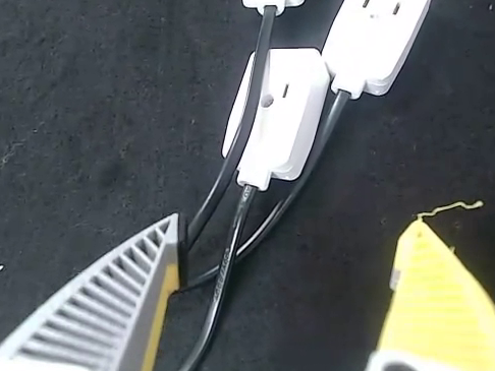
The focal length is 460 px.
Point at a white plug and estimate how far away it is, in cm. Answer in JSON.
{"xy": [385, 6], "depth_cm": 17.8}
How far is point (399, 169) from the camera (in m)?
0.17
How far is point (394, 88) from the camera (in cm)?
18.4
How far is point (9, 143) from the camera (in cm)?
21.6
